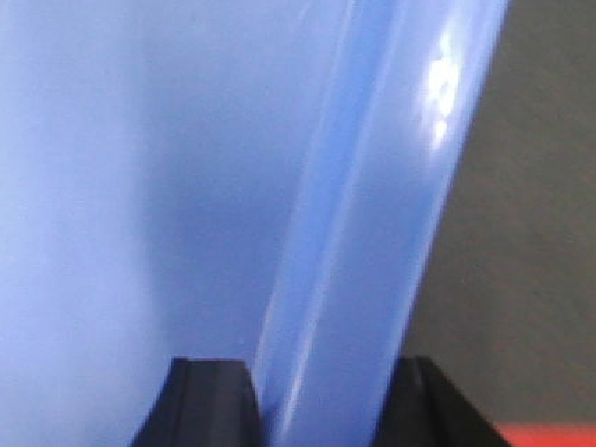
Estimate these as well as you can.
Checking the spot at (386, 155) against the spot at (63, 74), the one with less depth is the spot at (386, 155).
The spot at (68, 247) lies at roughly sixteen centimetres from the camera.
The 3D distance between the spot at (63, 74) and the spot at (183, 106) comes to three centimetres.
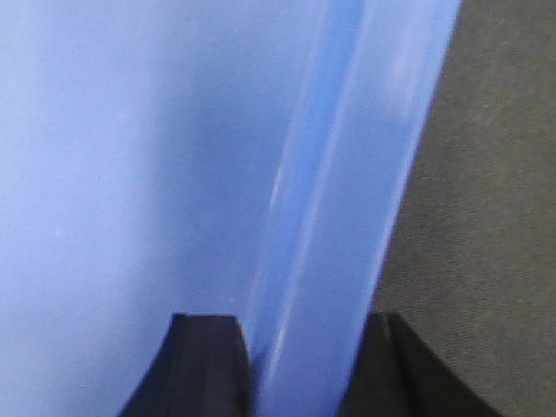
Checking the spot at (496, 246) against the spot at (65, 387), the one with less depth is the spot at (65, 387).
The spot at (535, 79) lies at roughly thirty-two centimetres from the camera.
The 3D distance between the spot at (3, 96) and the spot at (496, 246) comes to twenty-five centimetres.
